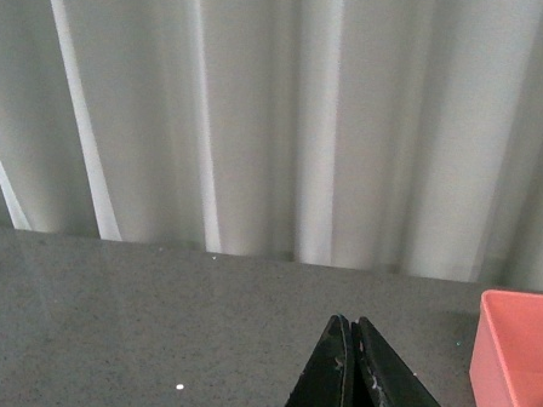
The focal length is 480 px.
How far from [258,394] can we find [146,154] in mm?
364

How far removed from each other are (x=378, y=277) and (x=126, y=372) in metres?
0.342

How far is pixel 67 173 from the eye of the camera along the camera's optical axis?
74.2 centimetres

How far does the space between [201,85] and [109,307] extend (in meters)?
0.298

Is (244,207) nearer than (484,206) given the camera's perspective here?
No

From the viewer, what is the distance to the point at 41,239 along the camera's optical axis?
2.459ft

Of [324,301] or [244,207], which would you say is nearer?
[324,301]

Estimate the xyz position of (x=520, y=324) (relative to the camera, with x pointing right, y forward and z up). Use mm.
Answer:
(258, 480, -125)

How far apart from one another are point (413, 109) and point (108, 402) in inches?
18.78

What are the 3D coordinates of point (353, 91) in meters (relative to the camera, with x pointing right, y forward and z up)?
(0.094, 0.552, 0.128)

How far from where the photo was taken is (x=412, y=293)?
62.6 centimetres

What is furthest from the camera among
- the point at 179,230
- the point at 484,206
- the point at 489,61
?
the point at 179,230

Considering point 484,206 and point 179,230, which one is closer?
point 484,206

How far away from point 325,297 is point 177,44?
1.210 ft

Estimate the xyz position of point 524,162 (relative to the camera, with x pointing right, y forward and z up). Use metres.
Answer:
(0.324, 0.601, 0.052)

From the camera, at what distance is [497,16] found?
0.488 m

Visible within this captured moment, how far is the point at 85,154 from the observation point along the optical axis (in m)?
0.664

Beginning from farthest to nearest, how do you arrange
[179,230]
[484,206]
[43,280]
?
[179,230] → [43,280] → [484,206]

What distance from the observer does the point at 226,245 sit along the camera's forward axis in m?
0.706

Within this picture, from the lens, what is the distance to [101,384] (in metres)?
0.506

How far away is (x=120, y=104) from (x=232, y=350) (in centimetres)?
34.1

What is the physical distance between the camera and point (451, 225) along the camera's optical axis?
0.626 m

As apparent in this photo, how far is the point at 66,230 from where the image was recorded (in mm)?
789
